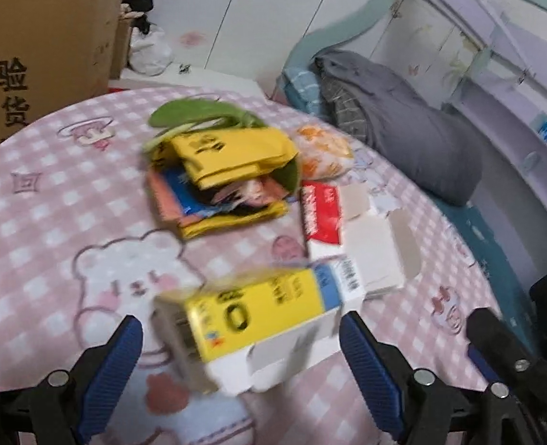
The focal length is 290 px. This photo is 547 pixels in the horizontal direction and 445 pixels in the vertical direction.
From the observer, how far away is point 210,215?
0.171 meters

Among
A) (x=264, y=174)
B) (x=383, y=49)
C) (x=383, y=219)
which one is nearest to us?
(x=264, y=174)

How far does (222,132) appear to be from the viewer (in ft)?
0.579

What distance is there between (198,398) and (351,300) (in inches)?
3.41

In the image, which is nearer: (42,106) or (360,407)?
(360,407)

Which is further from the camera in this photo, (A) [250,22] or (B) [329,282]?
(A) [250,22]

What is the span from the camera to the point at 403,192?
14.12 inches

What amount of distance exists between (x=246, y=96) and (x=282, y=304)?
12.57 inches

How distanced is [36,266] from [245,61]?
4.747ft

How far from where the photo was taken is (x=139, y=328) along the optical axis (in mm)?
98

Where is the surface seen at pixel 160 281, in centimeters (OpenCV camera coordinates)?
(-6.0, 3.2, 14.7)

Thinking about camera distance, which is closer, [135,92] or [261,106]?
[135,92]

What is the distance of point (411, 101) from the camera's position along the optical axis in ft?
3.848

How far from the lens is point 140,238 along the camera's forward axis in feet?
0.523

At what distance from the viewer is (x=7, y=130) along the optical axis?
0.565 m

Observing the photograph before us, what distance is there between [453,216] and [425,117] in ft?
1.548

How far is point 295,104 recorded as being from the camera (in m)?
1.278

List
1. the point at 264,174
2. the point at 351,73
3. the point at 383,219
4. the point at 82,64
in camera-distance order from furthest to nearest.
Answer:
1. the point at 351,73
2. the point at 82,64
3. the point at 383,219
4. the point at 264,174

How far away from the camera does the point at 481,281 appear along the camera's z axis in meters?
0.306

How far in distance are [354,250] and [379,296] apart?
41 mm

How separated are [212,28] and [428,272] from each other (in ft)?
4.462

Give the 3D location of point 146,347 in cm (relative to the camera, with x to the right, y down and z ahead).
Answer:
(-5.9, 5.9, 12.0)

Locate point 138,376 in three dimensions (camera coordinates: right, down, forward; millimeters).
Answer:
(-59, 69, 109)
